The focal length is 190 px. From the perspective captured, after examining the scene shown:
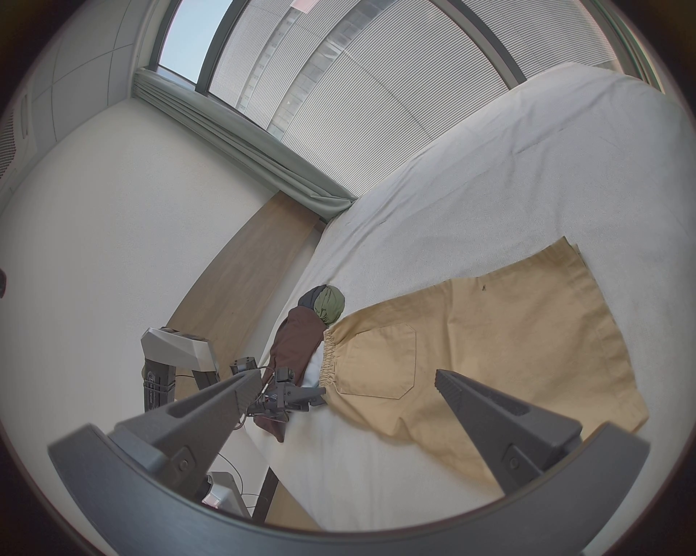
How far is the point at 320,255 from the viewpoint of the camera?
105.9 centimetres

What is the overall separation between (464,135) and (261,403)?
3.589 feet

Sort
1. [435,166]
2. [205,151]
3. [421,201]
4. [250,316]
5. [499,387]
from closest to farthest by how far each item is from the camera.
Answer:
[499,387] → [421,201] → [435,166] → [250,316] → [205,151]

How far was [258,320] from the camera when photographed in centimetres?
95.1

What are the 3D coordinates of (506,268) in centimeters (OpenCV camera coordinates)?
(22.6, -1.4, 21.8)

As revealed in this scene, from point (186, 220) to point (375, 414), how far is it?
1.308 m

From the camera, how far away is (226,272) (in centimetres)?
92.9

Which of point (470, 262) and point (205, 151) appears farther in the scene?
point (205, 151)

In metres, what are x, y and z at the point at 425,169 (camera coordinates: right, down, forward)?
(0.321, -0.447, 0.671)

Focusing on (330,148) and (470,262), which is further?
(330,148)

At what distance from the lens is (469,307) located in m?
0.230

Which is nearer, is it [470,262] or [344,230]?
[470,262]

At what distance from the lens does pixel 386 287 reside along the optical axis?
43.5 cm

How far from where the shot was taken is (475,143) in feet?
1.565

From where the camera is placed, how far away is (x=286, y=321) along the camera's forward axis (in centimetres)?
67.8

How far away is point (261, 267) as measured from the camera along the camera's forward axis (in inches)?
41.92

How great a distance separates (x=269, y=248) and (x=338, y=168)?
75.0 cm

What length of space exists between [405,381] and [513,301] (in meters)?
0.184

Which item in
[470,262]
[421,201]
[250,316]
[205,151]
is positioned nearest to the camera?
[470,262]

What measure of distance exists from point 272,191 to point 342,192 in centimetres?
55.4

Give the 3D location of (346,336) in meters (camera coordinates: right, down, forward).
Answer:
(-0.002, 0.122, 0.389)

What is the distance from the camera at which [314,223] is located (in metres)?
1.430

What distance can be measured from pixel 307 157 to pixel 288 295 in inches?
39.54
